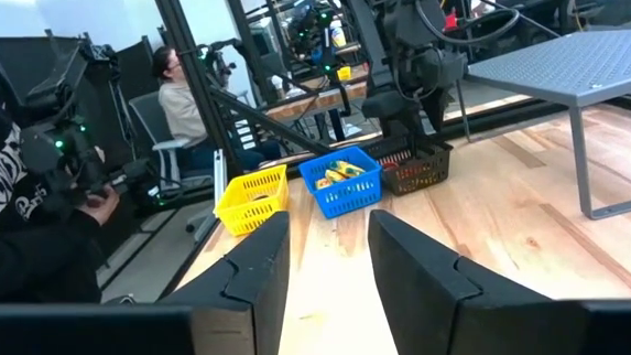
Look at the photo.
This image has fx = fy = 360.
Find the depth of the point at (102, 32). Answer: The range from the camera to the point at (102, 32) is 123.1 inches.
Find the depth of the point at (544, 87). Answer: The range from the camera to the point at (544, 87) is 15.6 inches.
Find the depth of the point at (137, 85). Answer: The range from the camera to the point at (137, 85) is 133.4 inches.
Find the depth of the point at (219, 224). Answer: The range from the camera to the point at (219, 224) is 26.1 inches.
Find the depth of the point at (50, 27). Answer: The range from the camera to the point at (50, 27) is 109.4 inches.
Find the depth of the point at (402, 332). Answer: The range from the camera to the point at (402, 332) is 3.3 inches.
